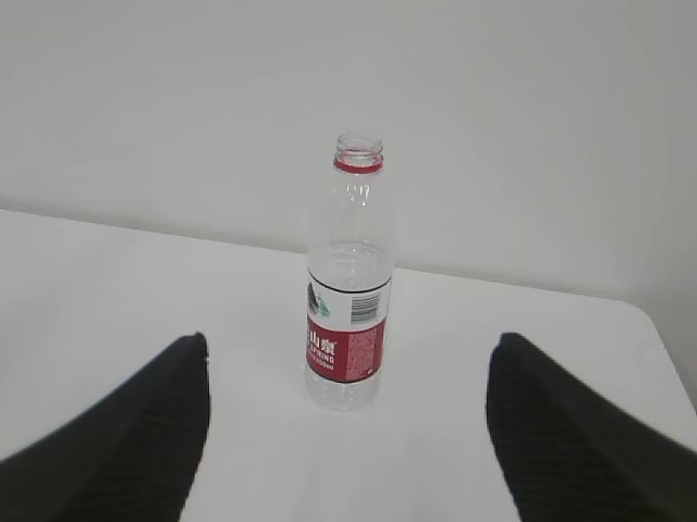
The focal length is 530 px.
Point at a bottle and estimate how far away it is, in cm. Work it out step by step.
Location: (352, 220)
Edge pixels: (309, 271), (391, 273)
Apparent size = √((391 - 309)² + (273 - 271)²) = 82 px
True size ≈ 5.7 cm
Distance = focal length × true size / apparent size = 530 × 5.7 / 82 = 36.8 cm
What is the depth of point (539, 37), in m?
0.467
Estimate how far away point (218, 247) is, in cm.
61.8
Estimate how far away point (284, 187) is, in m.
0.594
